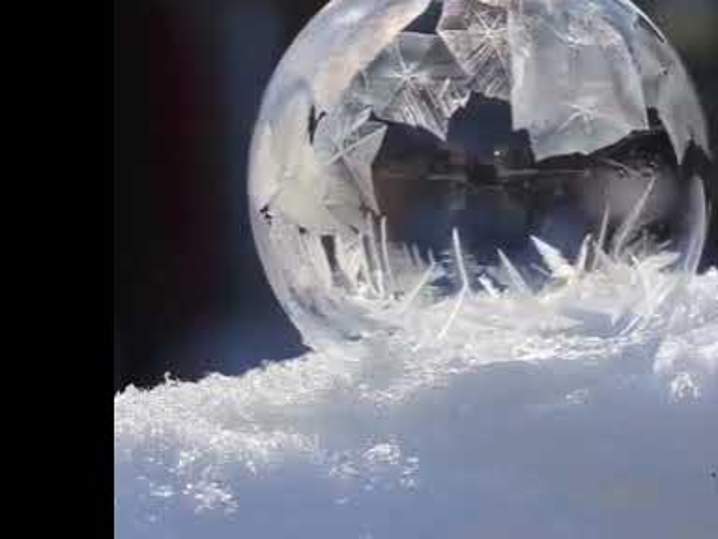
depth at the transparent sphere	24.8 centimetres
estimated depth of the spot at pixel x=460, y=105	24.9 centimetres
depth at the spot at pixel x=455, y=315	25.7 centimetres
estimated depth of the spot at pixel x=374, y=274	25.3 centimetres
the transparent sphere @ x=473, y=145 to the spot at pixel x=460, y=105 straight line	0.5 centimetres
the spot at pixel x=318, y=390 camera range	26.0 centimetres
